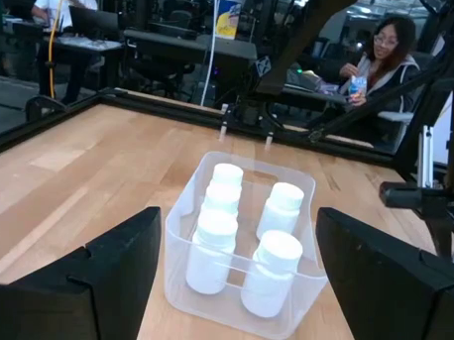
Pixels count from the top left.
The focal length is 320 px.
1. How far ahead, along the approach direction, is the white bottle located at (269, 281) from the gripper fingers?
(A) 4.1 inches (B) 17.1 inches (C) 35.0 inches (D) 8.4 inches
A
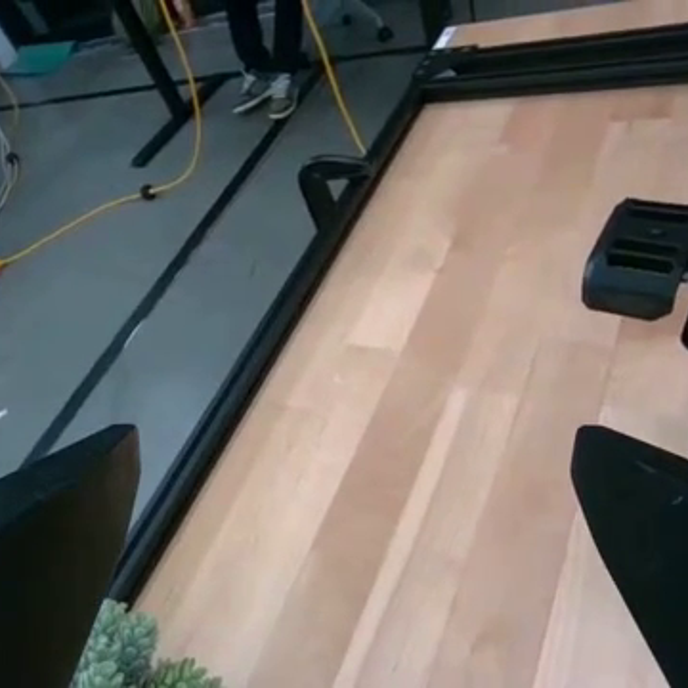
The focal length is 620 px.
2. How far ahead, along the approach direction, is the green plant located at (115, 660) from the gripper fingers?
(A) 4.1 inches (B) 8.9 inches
A
